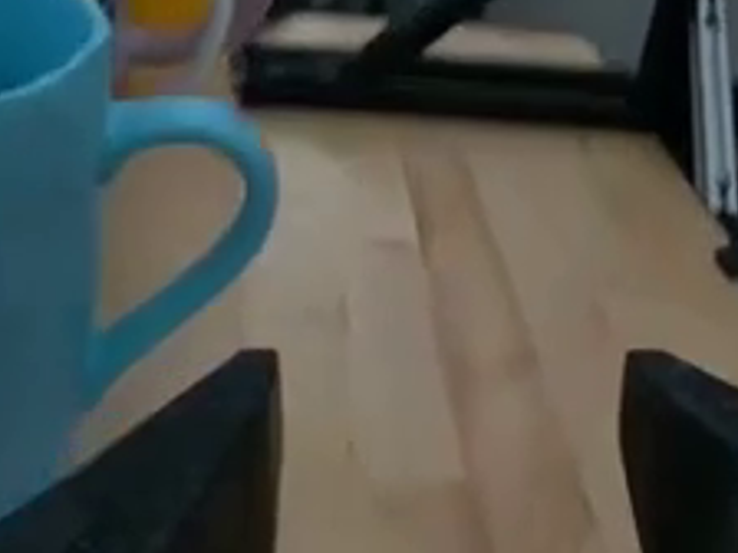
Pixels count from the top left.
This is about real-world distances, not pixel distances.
[INFO] straight-line distance the spot at (406, 488) to the spot at (624, 90): 46.1 centimeters
[INFO] the spot at (663, 241) depth from viewpoint: 64.3 centimeters
[INFO] the spot at (186, 465) / the spot at (663, 241) distance: 59.7 centimeters
[INFO] the spot at (719, 245) depth value: 64.9 centimeters
[INFO] less depth (the spot at (186, 465) vs the spot at (624, 90)): the spot at (186, 465)
